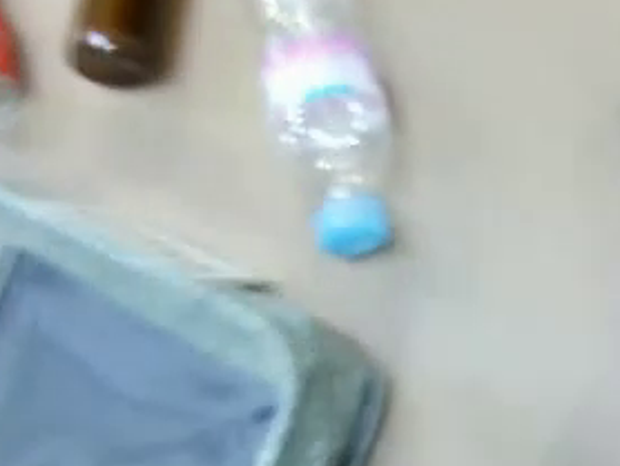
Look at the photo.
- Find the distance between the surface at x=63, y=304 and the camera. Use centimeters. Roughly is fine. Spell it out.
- forty-two centimetres
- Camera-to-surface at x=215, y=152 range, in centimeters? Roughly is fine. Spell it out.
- forty-two centimetres
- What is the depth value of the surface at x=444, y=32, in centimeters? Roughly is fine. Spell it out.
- thirty-nine centimetres
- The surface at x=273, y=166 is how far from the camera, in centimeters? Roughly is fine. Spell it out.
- forty-one centimetres
